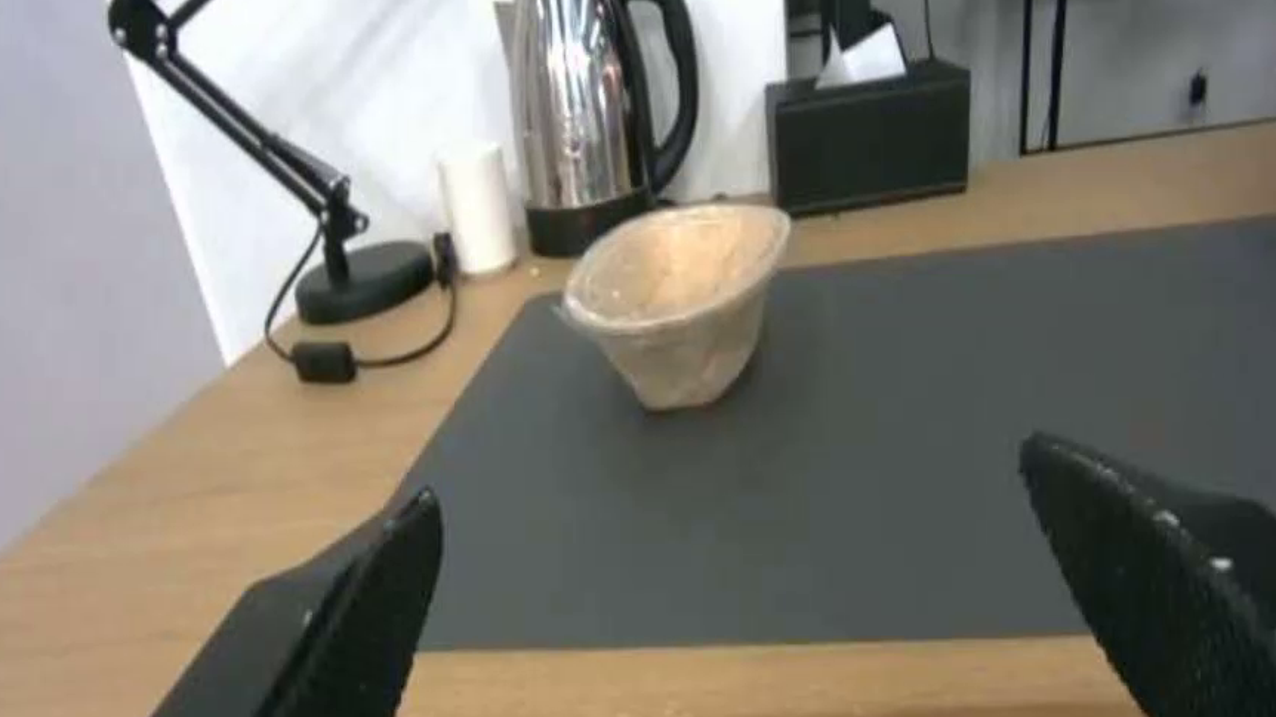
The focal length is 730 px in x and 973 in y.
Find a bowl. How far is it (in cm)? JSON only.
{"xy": [655, 289], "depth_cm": 55.5}
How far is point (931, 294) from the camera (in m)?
0.561
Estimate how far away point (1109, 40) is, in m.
2.548
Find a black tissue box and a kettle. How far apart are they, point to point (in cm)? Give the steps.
Black tissue box: pixel (887, 141), depth ~ 75.2 cm
Kettle: pixel (595, 171), depth ~ 75.9 cm
Gap across the image ~ 30.4 cm
Depth gap = 75.9 - 75.2 = 0.7 cm
Total distance = sqrt(gap across the image**2 + depth gap**2) = sqrt(30.4**2 + 0.7**2) = 30.4 cm
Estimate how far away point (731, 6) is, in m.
0.826
